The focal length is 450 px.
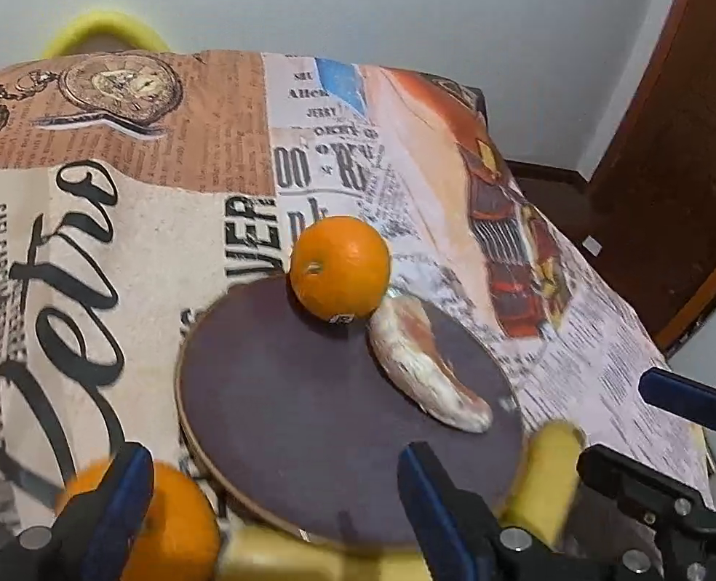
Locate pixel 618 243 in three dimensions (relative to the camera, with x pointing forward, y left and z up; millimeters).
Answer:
(1867, -1247, 245)

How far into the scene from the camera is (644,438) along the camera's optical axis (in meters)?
0.289

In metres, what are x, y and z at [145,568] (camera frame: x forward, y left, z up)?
(0.118, 0.069, -0.095)

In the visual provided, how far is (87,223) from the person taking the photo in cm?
25.3

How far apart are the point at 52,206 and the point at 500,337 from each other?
333 millimetres

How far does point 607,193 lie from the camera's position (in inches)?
75.50

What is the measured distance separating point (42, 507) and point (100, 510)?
12.9 cm

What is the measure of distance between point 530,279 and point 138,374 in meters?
0.313

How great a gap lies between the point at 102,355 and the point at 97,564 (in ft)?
0.613

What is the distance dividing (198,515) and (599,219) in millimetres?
2234

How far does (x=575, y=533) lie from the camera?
0.730 feet

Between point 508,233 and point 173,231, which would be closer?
point 173,231

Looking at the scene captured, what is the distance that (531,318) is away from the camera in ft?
1.103

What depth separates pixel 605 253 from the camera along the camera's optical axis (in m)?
1.751

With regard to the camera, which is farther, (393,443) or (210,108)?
(210,108)

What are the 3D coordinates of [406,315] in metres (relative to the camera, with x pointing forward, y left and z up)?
(0.284, -0.031, -0.015)

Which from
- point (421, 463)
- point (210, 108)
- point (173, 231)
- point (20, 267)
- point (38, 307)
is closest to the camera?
point (421, 463)

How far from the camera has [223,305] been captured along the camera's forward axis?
0.814 ft

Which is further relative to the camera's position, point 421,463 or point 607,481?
point 607,481

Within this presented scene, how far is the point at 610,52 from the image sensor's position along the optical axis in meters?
1.554

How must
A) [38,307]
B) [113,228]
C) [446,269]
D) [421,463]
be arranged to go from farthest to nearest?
[446,269] > [113,228] > [38,307] > [421,463]

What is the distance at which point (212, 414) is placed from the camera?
0.635ft

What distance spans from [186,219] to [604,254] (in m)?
1.884
